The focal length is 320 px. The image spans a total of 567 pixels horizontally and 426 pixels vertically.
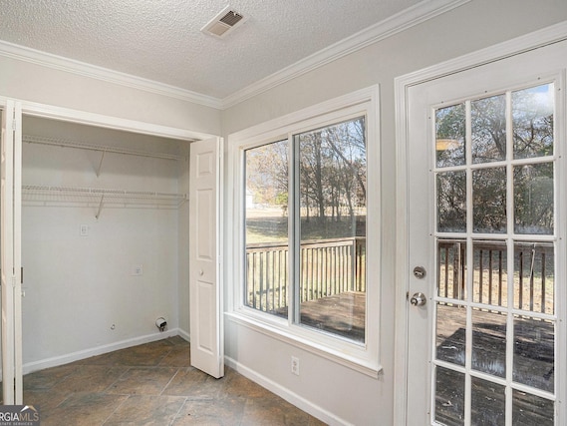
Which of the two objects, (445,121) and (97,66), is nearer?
(445,121)

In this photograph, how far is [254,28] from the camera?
1.99 meters

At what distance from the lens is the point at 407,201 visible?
1798 millimetres

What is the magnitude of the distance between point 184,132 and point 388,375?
2598mm

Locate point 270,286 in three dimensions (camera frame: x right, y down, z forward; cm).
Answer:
(-12, 68, 296)

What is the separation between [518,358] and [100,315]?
3701 millimetres

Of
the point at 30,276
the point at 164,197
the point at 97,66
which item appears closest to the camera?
the point at 97,66

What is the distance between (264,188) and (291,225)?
0.52 metres

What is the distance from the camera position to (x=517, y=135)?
4.70ft

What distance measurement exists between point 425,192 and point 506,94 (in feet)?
1.90

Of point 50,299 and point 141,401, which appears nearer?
point 141,401

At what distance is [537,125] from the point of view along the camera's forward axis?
1380 mm

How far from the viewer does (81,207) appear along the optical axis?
3.41m

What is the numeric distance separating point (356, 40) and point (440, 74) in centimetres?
64

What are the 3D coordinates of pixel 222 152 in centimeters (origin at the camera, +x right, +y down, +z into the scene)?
(-55, -56, 295)

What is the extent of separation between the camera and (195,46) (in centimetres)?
221

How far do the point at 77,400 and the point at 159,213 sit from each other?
200 cm

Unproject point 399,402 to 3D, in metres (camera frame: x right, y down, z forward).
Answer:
(0.66, 1.08, 1.81)

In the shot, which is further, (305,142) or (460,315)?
(305,142)

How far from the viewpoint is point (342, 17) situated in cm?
186

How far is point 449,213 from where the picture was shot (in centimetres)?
166

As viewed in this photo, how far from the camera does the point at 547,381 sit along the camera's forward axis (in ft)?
4.43

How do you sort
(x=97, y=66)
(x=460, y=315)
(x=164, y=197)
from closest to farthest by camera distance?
(x=460, y=315) → (x=97, y=66) → (x=164, y=197)
